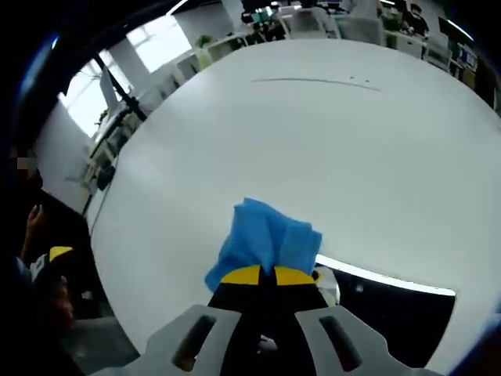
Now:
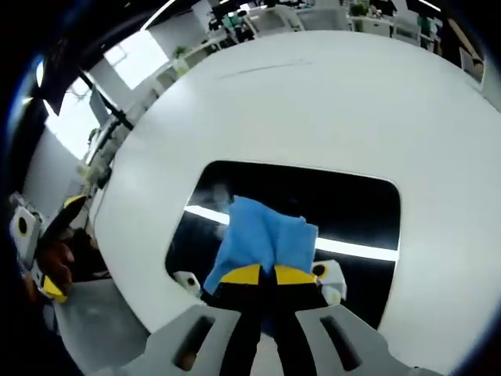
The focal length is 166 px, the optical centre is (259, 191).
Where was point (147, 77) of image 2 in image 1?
[167, 62]
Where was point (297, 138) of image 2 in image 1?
[388, 226]
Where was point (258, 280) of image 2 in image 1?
on the gripper
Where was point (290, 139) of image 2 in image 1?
[381, 225]
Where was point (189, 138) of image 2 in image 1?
[221, 169]
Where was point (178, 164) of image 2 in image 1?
[207, 215]
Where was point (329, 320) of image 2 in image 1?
on the gripper
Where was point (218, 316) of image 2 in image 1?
on the gripper
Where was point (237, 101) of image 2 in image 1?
[295, 126]
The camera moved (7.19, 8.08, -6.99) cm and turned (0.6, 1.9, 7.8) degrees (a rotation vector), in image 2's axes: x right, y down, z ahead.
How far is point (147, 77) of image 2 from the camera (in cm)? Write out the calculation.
Match in image 1: (167, 62)
Lens distortion: too large to triangulate
Depth ≈ 302.7 cm
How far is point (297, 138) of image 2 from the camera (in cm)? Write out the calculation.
Match in image 1: (388, 226)
Lens distortion: too large to triangulate
Depth ≈ 18.8 cm
